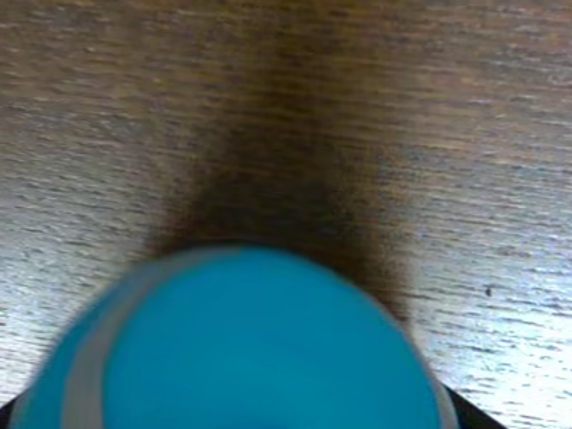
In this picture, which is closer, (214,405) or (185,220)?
(214,405)

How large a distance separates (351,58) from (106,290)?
63 millimetres

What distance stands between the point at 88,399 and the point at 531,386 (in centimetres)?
8.4

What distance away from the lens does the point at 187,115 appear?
80mm

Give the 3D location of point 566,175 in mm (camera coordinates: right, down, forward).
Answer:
(45, -6, 81)

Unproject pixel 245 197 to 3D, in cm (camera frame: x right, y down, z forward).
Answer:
(-0.7, -0.3, 8.5)

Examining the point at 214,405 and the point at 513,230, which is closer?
the point at 214,405

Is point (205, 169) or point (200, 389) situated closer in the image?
point (200, 389)

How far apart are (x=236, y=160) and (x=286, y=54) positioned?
1.9 centimetres

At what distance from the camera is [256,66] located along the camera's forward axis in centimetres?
7.6

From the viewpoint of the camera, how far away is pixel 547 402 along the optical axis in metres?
0.10

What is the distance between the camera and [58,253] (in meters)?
0.09

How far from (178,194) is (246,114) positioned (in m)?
0.02

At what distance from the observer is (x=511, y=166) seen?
0.08 meters

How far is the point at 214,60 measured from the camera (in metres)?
0.08

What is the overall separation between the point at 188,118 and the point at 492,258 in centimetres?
5.9

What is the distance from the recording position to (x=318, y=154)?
0.08 metres

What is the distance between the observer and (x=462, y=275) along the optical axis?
0.291 ft

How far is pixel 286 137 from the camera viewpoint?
0.264 feet

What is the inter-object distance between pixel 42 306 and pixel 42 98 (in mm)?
45

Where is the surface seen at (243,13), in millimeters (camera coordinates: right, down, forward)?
(-7, -31, 73)
